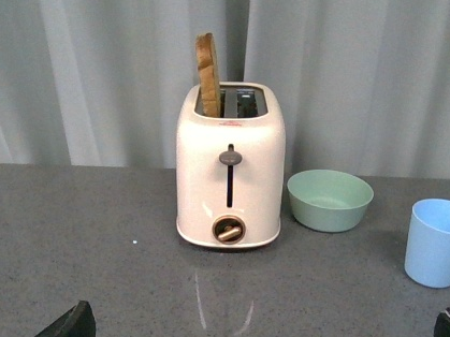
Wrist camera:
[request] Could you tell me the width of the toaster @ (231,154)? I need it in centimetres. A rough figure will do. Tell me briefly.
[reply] 12 centimeters
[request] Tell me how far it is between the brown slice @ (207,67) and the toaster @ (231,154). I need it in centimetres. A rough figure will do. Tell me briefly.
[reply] I'd say 12 centimeters.
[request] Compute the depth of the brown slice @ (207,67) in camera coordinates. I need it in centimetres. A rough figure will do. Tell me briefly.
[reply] It's about 49 centimeters away.
